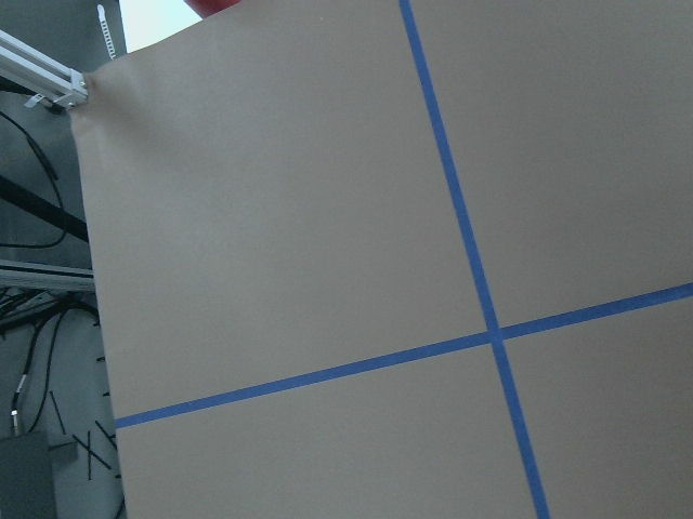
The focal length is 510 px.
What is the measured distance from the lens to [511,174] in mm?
442

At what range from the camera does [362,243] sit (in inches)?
18.91

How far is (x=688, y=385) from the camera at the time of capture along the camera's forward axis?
15.19 inches

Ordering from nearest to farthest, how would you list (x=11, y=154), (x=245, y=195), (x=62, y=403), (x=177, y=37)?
(x=245, y=195) < (x=177, y=37) < (x=62, y=403) < (x=11, y=154)

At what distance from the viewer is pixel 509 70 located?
45.1 centimetres

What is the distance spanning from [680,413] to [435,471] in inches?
7.70

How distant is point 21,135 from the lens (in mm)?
1835

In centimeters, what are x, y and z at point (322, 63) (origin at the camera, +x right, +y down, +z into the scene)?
(-2.4, -20.7, 51.2)

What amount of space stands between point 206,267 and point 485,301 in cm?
28.3

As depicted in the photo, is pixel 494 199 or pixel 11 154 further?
pixel 11 154

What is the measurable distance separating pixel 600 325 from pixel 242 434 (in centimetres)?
34.0

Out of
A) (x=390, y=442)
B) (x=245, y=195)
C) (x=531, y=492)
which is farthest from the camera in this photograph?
(x=245, y=195)

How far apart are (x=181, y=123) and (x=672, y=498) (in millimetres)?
571

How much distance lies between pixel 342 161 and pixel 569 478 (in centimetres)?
33.8

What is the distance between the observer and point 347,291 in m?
0.48

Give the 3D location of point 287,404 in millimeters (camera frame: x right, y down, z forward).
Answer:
(-56, 130, 489)

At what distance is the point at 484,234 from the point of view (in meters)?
0.45

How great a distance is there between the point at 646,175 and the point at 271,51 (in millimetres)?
376

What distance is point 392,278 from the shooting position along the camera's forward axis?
0.47 m

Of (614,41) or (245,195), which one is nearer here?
(614,41)

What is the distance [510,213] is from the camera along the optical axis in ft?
1.44

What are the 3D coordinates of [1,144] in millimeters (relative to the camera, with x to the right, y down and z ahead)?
(-1263, -458, 1862)
